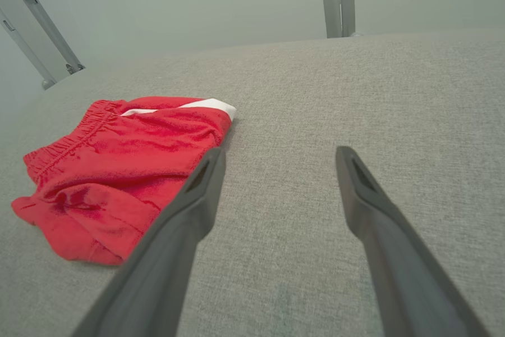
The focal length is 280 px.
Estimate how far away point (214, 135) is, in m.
0.233
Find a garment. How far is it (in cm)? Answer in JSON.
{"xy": [108, 174], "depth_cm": 20.0}
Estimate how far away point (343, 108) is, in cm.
25.1
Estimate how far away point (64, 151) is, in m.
0.225
